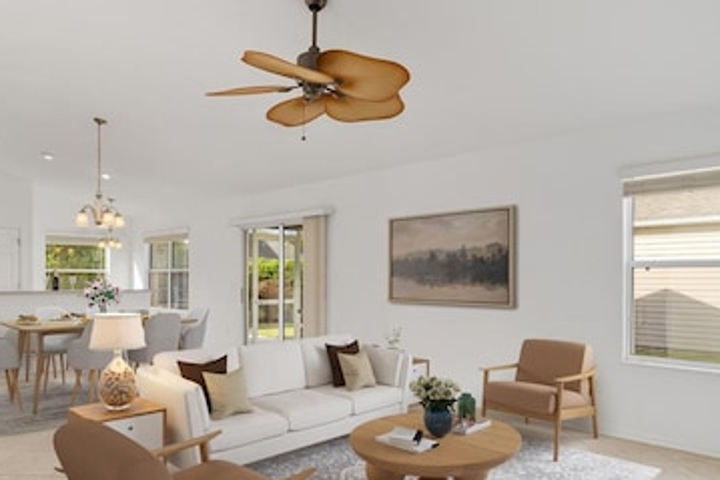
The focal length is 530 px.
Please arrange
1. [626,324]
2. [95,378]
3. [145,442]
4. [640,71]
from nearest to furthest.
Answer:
[145,442] < [640,71] < [626,324] < [95,378]

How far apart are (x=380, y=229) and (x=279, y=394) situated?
9.11ft

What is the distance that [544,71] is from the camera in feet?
12.6

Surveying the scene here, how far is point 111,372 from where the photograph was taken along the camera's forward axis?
2.99m

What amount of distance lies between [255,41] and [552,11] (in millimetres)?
1874

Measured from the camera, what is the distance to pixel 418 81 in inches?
163

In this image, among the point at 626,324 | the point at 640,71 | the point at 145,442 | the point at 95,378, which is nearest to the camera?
the point at 145,442

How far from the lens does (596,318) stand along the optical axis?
4.57 m

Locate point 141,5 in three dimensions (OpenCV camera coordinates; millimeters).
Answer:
(-1410, -1483, 3412)

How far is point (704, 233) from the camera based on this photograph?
419cm

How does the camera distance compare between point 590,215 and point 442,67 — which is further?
point 590,215

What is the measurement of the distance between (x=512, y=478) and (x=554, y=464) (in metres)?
0.46

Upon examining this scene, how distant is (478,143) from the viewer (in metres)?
5.23

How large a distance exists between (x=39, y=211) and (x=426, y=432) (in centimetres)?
934

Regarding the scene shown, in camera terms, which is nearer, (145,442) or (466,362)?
(145,442)

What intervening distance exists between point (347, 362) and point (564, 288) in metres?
2.06

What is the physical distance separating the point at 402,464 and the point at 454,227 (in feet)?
10.8

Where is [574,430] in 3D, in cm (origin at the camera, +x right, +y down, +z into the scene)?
(182, 165, 451)

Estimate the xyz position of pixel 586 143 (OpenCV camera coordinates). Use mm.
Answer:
(1922, -797, 4731)

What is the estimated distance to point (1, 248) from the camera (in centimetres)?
867

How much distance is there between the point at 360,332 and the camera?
637 cm

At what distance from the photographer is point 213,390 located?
3327 millimetres
